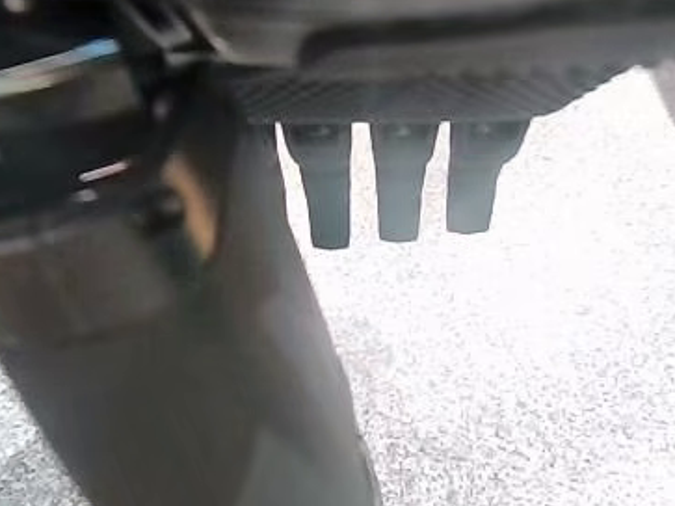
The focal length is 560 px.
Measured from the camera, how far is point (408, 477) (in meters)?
0.419

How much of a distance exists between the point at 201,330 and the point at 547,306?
46.0cm

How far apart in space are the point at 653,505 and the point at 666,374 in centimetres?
10.6

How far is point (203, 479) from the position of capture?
0.239ft

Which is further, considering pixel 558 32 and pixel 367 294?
pixel 367 294

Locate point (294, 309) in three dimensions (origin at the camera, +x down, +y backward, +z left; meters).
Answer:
(0.008, -0.075, 0.006)

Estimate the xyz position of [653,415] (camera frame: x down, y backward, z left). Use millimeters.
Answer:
(132, -443, -257)

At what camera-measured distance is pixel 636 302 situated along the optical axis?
48.3 centimetres

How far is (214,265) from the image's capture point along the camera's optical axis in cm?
6.3

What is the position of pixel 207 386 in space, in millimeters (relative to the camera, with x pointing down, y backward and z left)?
(16, -67, 16)

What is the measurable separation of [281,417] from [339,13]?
5.0 centimetres

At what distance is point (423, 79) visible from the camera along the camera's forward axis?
0.064 m

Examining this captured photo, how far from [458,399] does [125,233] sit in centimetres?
42.2

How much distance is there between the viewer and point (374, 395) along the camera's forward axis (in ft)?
1.452

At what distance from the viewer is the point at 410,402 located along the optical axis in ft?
1.447

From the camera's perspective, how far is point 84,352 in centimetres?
6.2

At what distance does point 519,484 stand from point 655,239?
10.29 inches

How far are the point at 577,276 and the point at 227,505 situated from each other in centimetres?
47.4

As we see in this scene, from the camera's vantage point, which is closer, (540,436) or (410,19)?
(410,19)

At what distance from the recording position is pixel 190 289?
0.202 ft

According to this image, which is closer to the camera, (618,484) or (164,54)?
(164,54)
